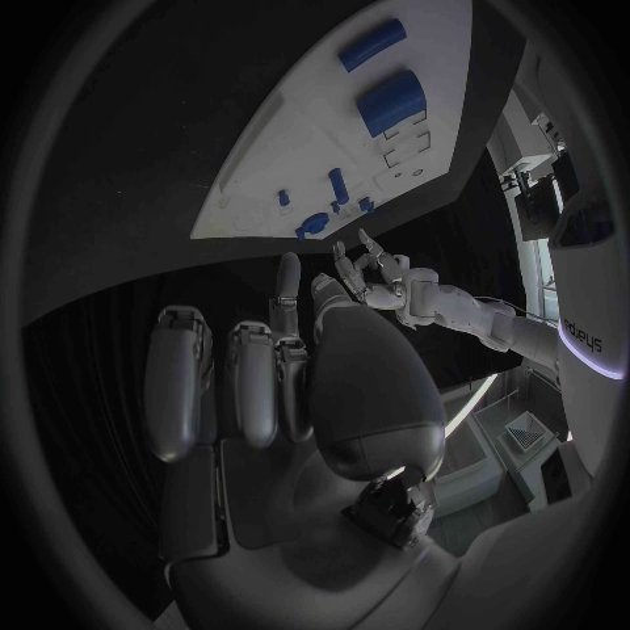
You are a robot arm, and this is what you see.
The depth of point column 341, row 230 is 51.2 cm.
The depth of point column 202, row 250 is 27.8 cm.
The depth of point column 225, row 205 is 19.8 cm.
